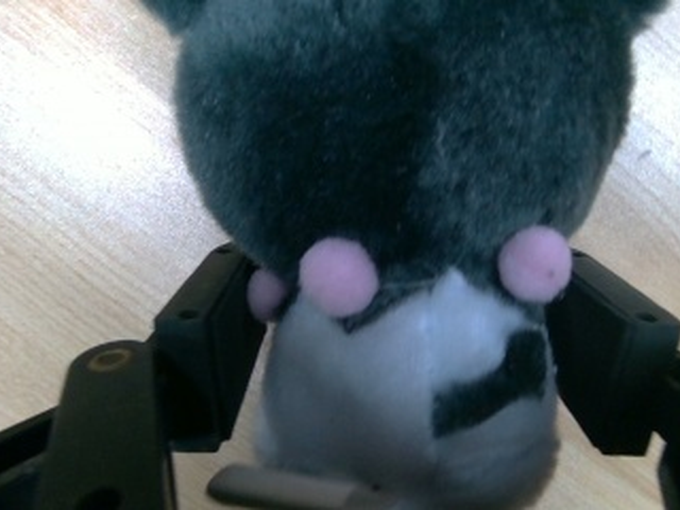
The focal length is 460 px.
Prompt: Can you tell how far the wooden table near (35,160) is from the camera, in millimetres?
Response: 108

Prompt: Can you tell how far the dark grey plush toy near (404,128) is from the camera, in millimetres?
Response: 49

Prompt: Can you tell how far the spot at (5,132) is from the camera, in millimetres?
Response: 107

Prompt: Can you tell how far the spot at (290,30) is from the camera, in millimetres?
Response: 50

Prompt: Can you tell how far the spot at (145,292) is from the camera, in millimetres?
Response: 113

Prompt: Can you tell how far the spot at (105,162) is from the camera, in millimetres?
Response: 107

